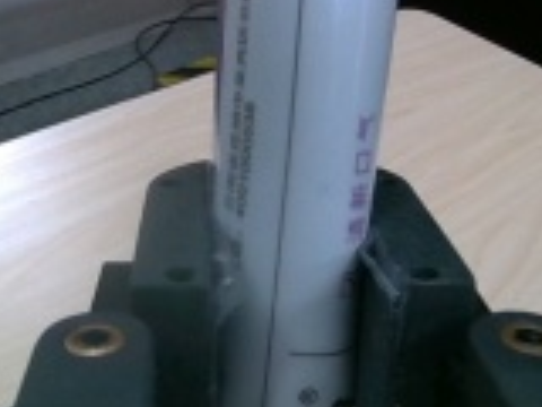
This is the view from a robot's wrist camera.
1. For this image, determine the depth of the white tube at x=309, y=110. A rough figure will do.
Somewhere near 8 cm.
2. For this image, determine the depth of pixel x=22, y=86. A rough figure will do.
Somewhere near 176 cm.
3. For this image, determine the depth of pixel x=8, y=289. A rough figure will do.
Somewhere near 35 cm.
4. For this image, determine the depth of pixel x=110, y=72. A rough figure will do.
Somewhere near 187 cm.
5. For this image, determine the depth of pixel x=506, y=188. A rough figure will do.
Somewhere near 48 cm.
